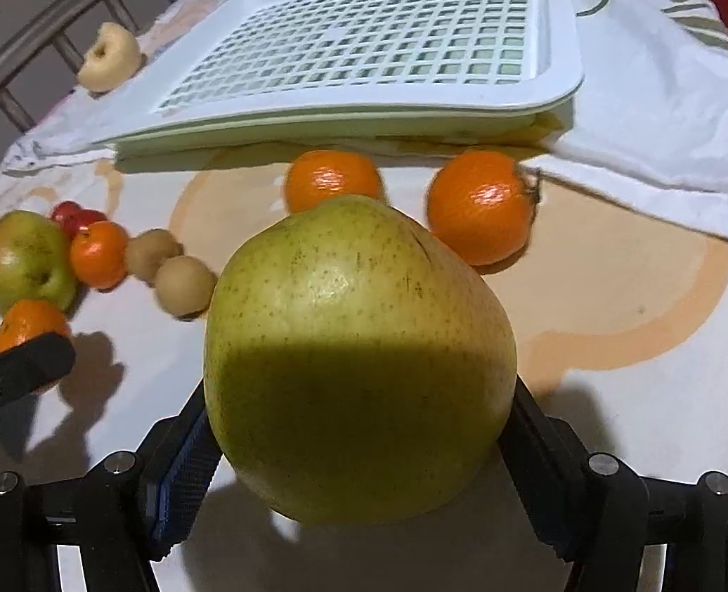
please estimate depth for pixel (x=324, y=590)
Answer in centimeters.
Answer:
10.7 centimeters.
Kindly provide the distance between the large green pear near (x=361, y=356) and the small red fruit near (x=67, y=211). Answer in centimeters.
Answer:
26.1 centimeters.
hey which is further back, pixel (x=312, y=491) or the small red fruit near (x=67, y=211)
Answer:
The small red fruit near (x=67, y=211).
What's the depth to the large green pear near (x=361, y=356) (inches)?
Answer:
2.7 inches.
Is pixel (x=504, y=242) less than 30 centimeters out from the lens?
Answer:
Yes.
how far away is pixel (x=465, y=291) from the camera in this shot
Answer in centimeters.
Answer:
8.0 centimeters.
